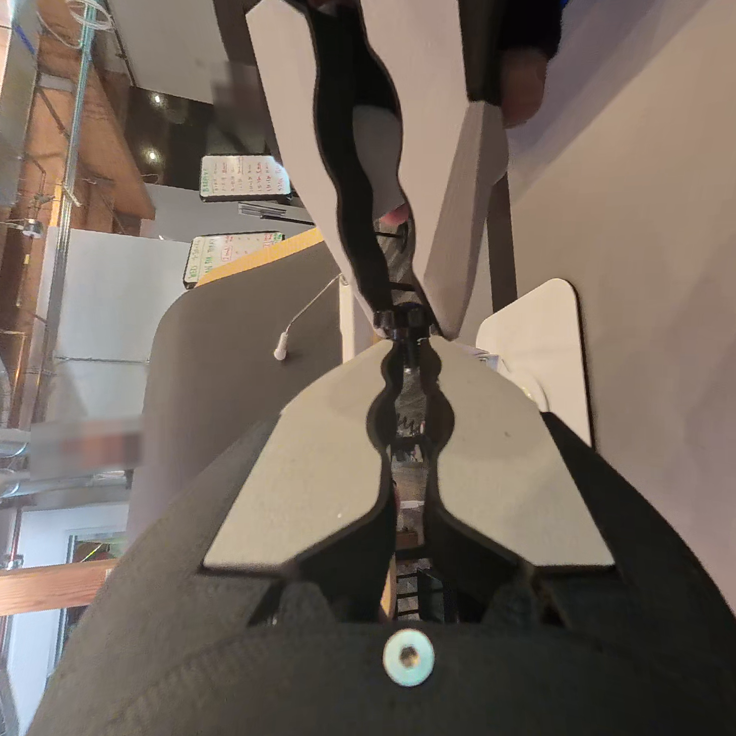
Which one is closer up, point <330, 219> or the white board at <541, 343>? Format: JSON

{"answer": "point <330, 219>"}

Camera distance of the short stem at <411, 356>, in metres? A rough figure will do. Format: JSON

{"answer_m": 0.13}

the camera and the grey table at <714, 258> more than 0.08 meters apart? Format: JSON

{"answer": true}

